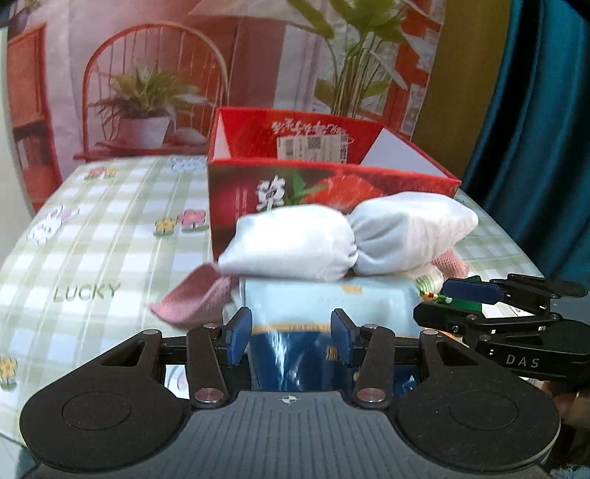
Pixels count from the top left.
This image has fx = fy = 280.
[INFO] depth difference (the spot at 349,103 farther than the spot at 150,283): 34 centimeters
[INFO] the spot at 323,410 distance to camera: 5 centimeters
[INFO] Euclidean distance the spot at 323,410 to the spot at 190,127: 68 centimeters
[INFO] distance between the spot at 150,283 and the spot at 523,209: 75 centimeters
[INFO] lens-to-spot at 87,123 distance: 52 centimeters
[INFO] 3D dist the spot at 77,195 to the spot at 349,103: 62 centimeters
